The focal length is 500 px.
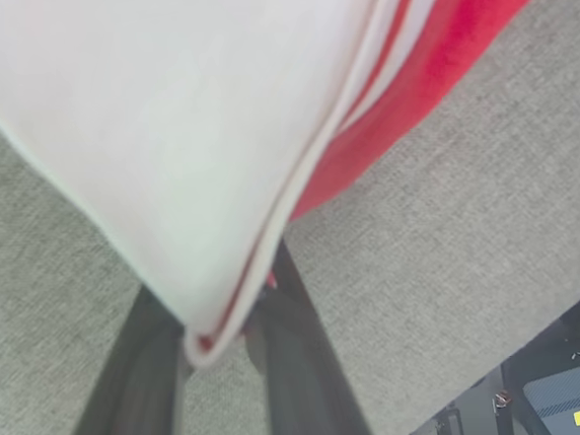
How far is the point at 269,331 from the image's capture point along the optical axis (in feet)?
0.247

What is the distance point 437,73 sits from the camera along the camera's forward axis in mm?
124

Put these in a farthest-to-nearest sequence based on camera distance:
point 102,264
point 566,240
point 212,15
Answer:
point 566,240 → point 102,264 → point 212,15

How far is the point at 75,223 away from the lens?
0.422 feet

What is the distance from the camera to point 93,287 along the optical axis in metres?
0.137

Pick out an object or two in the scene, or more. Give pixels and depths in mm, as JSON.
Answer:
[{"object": "sleeve", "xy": [130, 42], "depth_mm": 107}]

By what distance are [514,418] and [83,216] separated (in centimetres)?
49.7

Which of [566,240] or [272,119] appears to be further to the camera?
[566,240]

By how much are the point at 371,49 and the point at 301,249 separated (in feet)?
0.194

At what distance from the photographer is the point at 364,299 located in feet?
0.514

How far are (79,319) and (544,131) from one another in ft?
0.463

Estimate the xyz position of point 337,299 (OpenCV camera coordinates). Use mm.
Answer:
(14, 25, 155)

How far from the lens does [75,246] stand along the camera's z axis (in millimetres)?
131

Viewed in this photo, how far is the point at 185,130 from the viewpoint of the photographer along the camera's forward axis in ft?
0.371

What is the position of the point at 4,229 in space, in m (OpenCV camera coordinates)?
(-0.076, 0.003, 0.126)

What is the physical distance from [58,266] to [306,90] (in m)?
0.082

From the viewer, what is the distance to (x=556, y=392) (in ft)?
1.577

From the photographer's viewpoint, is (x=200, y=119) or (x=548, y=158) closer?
(x=200, y=119)
